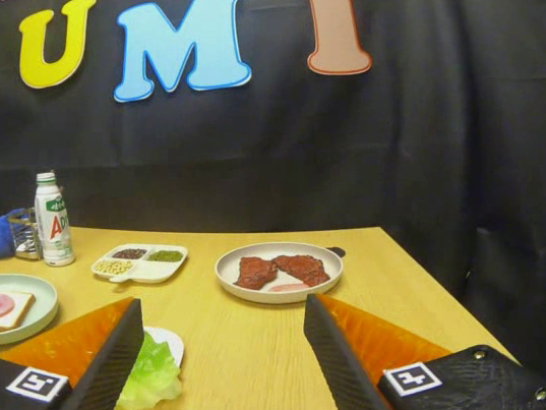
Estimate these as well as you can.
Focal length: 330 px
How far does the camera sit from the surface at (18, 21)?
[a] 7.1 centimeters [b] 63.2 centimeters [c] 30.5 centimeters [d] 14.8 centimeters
b
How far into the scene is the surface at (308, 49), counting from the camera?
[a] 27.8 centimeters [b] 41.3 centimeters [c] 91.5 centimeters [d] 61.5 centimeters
d
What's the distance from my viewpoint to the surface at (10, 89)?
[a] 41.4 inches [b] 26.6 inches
b
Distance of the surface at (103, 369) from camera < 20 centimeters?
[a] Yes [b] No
a
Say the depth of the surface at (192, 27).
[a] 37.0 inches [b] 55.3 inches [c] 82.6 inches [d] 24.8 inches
d
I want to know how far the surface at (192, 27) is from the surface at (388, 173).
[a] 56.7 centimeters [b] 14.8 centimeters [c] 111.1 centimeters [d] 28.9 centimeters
a
